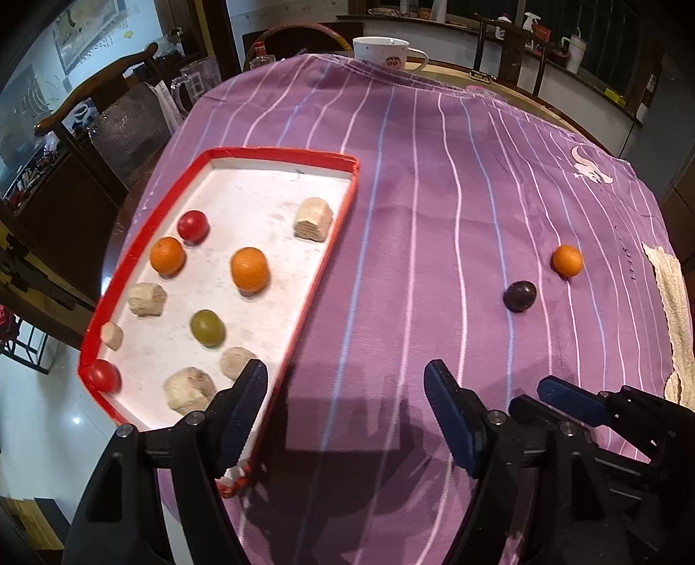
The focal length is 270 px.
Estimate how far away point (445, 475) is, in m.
0.141
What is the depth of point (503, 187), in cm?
25.4
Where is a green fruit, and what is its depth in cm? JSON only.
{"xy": [206, 324], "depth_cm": 17.2}
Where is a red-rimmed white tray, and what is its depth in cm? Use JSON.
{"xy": [249, 193], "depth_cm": 25.9}
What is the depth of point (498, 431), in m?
0.064
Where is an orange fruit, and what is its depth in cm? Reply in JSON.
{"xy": [249, 271], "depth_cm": 18.3}
